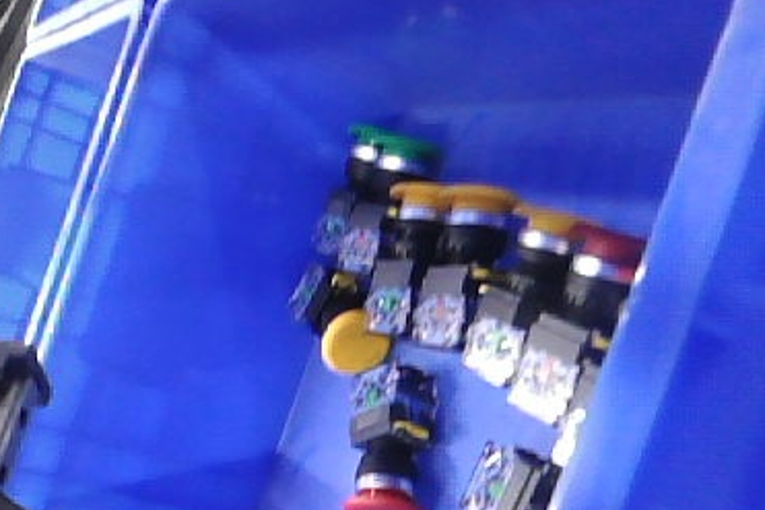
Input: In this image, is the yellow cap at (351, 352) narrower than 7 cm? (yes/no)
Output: yes
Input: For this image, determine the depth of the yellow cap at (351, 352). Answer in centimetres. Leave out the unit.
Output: 52.8
